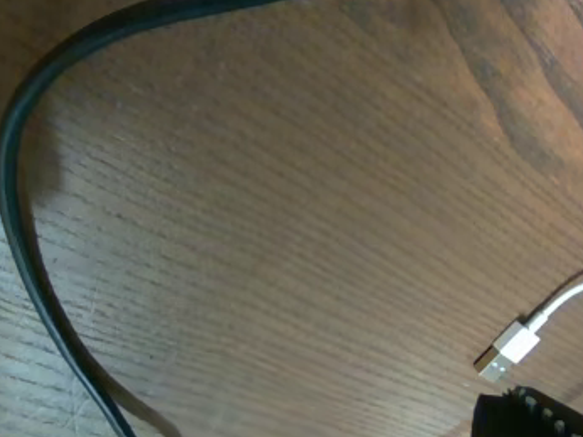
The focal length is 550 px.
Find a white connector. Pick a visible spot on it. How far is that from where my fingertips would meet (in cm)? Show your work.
Where the fingertips would meet: pixel (229, 419), depth ≈ 9.5 cm
White connector: pixel (518, 341), depth ≈ 22.0 cm
Ahead = object depth - fingertip depth = 22.0 - 9.5 = 12.5 cm
Right of the fingertips ≈ 11.5 cm
Down from the fingertips ≈ 1.3 cm
Straight-line distance = √(ahead² + right² + down²) = √(12.5² + 11.5² + 1.3²) = 17.0 cm
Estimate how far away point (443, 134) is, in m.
0.16
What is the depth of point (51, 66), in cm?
12.1
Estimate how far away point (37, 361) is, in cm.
15.8
